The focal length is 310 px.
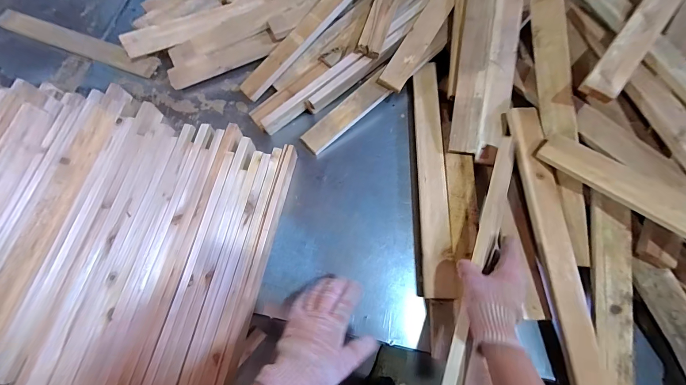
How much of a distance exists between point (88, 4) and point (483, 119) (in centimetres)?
111.1

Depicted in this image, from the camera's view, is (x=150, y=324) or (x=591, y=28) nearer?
(x=150, y=324)

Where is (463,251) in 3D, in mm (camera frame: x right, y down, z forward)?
(213, 105, 540)

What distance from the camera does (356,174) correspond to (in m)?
0.645

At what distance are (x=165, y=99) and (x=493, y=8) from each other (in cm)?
74.6

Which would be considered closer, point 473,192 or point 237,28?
point 473,192

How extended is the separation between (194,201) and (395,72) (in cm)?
47.5

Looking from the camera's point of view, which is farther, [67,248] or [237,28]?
[237,28]

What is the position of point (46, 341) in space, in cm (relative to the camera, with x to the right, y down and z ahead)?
(-50.0, 25.0, 51.7)

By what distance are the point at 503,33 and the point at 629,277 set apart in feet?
1.611

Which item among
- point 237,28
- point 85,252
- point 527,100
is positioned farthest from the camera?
point 237,28

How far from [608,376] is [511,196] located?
322 mm

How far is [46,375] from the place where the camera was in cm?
49.6

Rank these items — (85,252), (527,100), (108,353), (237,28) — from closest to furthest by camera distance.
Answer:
(108,353) < (85,252) < (527,100) < (237,28)

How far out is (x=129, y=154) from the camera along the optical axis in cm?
63.0

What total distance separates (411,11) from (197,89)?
521 mm

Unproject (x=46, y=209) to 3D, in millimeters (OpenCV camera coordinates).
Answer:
(-540, 32, 560)

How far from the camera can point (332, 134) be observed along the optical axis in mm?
652

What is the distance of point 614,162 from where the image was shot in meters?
0.522

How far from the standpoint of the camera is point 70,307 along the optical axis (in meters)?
0.530

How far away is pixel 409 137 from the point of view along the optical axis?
66.7cm

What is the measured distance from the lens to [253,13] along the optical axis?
737 millimetres

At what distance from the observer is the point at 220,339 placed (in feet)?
1.641
